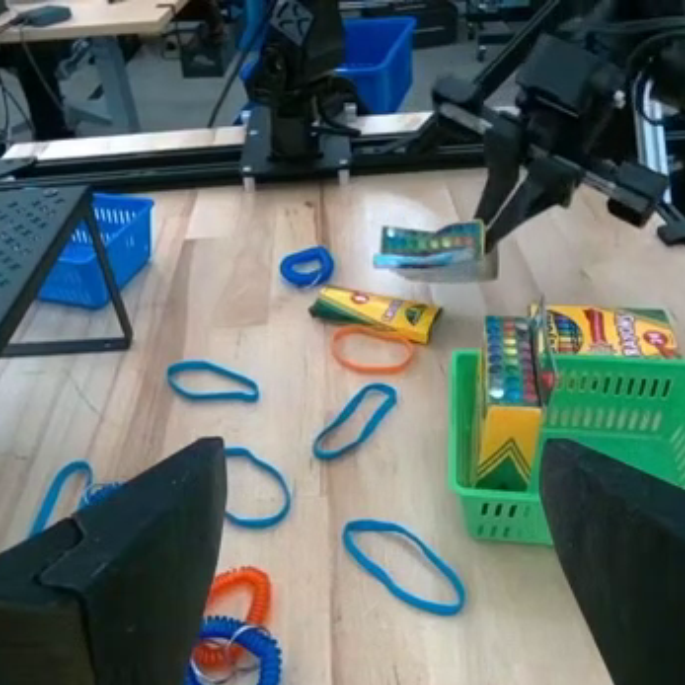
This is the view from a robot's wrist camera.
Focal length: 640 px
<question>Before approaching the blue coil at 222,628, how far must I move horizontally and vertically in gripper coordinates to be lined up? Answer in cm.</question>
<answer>left by 6.5; down by 17.8</answer>
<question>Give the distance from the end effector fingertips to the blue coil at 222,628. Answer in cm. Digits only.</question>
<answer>24.5</answer>
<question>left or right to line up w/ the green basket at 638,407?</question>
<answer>right</answer>
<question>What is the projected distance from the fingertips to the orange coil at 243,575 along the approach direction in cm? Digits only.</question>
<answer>19.4</answer>
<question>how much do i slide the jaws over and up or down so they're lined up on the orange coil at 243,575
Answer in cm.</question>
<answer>left by 5.9; down by 17.6</answer>
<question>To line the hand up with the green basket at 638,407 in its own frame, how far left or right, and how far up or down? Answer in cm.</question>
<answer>right by 18.3; down by 11.0</answer>
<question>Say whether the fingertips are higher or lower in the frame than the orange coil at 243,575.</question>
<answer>higher</answer>
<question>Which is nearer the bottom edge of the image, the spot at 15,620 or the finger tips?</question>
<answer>the spot at 15,620</answer>
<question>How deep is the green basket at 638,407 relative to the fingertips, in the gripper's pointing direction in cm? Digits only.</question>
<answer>27.2</answer>
